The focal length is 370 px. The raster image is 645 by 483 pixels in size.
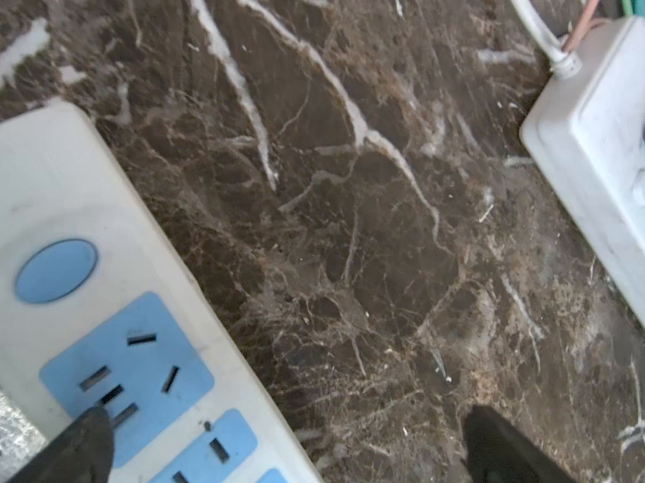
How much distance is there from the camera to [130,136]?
118mm

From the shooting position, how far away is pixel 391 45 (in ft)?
0.538

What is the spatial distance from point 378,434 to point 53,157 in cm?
16.2

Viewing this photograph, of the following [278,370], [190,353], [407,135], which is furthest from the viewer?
[407,135]

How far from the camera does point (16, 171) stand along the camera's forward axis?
0.085 meters

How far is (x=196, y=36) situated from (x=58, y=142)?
63 millimetres

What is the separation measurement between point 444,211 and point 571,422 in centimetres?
15.2

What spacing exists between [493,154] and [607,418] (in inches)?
7.07

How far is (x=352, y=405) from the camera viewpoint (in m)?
0.166

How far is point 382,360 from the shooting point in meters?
0.172

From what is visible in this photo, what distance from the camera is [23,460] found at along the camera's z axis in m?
0.112

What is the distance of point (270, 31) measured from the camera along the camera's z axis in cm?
13.8

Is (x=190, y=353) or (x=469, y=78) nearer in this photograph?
(x=190, y=353)

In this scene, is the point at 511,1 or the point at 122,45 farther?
the point at 511,1

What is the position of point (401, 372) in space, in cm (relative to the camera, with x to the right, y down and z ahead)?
(3.5, 5.6, 17.7)

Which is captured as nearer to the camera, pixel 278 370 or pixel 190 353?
pixel 190 353

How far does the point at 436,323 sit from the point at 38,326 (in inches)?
6.31

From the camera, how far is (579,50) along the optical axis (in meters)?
0.201

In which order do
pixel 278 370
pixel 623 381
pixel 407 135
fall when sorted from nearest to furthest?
1. pixel 278 370
2. pixel 407 135
3. pixel 623 381

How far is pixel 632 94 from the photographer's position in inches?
7.55

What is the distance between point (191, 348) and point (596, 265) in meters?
0.243

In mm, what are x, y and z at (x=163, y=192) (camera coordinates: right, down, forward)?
(-57, -16, 124)

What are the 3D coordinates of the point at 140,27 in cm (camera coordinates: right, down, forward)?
(-6.3, -6.9, 11.7)
